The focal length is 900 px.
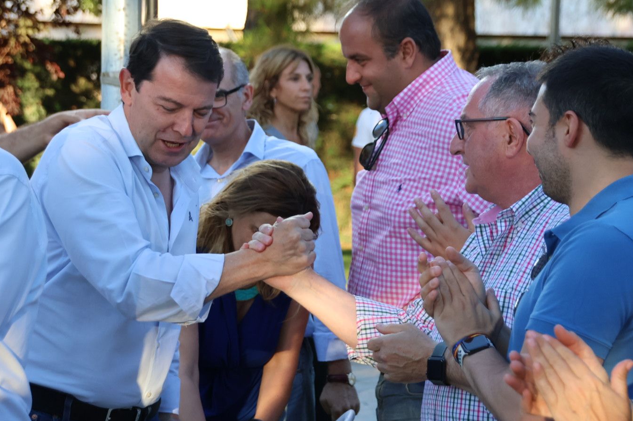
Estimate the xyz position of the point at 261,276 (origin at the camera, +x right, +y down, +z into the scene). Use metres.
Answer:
(-0.16, 0.20, 2.70)

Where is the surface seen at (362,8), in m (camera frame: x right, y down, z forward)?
(0.21, -0.94, 4.17)

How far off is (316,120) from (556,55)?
283cm

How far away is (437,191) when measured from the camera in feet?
12.1

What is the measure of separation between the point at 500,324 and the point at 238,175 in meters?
1.31

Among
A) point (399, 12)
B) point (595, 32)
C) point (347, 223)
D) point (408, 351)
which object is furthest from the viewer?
point (595, 32)

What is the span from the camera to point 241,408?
348cm

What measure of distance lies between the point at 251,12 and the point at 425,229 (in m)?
6.99

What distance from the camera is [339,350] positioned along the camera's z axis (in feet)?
13.0

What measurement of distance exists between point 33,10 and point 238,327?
501 inches

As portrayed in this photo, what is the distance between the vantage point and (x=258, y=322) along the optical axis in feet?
11.4

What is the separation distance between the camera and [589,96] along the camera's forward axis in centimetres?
207

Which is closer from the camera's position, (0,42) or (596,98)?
(596,98)

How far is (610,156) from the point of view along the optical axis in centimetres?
208

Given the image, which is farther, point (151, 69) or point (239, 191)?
point (239, 191)

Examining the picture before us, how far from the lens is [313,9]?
8.37 metres

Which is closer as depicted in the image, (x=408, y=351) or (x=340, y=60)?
(x=408, y=351)

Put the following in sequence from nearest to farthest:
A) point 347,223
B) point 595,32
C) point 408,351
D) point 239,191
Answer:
point 408,351
point 239,191
point 347,223
point 595,32

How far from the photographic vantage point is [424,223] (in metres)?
3.16

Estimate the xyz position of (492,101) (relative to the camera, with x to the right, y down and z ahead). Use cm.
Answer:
(57, -35, 289)

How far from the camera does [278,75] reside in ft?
18.0

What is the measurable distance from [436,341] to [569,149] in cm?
89

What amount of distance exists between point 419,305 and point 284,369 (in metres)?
0.65
